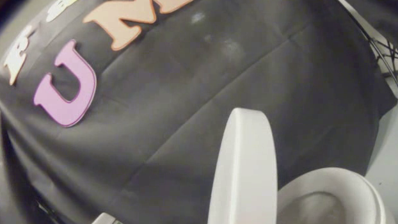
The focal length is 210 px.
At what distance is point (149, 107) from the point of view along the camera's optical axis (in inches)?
28.22

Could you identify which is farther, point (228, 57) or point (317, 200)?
point (228, 57)

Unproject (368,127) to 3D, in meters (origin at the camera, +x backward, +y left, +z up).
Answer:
(-0.669, -0.693, -0.041)

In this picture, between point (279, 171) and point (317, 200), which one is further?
point (279, 171)

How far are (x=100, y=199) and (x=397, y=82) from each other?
4.844 feet

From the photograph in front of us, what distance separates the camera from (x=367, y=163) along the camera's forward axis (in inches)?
25.71

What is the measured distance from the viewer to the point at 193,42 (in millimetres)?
717

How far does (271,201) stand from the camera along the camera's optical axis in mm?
121

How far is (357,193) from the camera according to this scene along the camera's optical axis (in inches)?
9.15

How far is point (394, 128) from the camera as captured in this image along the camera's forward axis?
67.4 cm

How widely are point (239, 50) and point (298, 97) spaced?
0.283 meters

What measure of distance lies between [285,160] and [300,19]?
2.063ft

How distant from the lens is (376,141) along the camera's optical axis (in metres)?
0.718

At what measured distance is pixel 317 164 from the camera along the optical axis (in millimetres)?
664

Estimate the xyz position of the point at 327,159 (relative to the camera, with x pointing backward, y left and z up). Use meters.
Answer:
(-0.661, -0.478, -0.196)

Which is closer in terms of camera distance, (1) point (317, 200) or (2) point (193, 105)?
(1) point (317, 200)

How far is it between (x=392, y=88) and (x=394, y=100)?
163 millimetres

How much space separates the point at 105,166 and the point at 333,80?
91.9cm

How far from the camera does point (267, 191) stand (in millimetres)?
126

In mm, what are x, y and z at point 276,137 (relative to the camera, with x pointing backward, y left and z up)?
(-672, -262, -98)

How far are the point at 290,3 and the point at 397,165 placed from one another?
0.875 m
